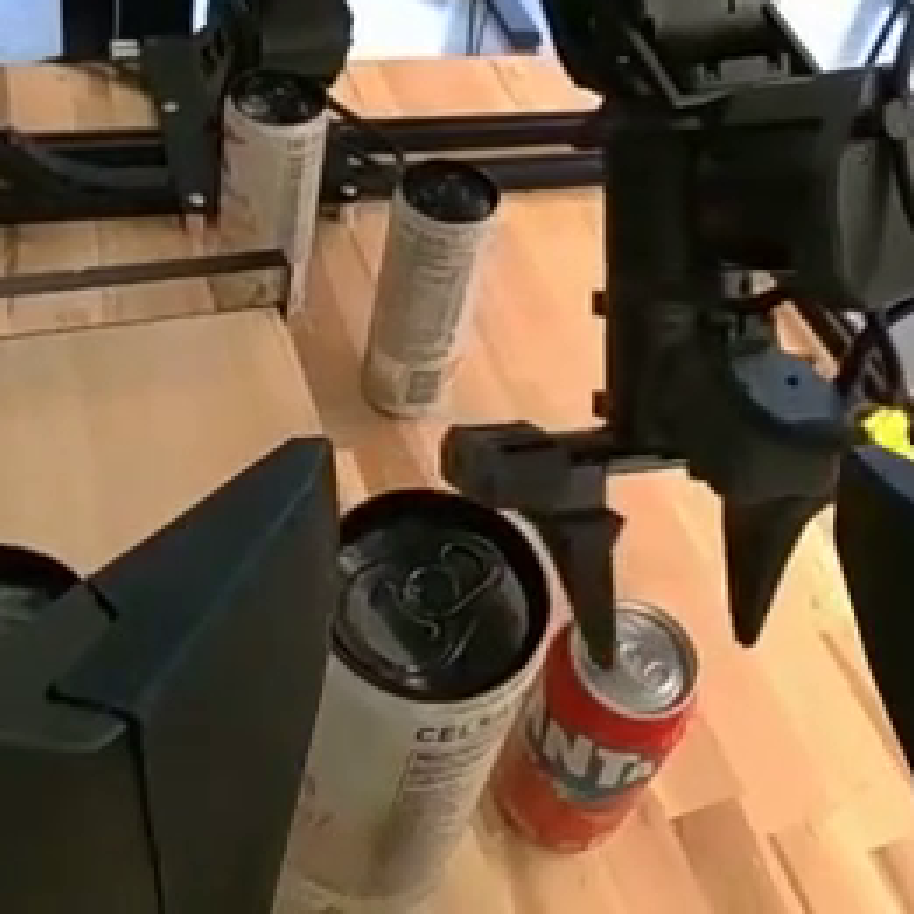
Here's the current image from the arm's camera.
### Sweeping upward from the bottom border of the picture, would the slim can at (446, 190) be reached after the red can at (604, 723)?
yes

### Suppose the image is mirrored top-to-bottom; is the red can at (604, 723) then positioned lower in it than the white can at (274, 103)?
no

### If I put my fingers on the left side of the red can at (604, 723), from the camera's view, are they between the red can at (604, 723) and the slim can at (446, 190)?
yes

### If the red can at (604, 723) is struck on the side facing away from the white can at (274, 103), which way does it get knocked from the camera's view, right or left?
left

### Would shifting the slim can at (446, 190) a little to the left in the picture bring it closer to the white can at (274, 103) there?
yes

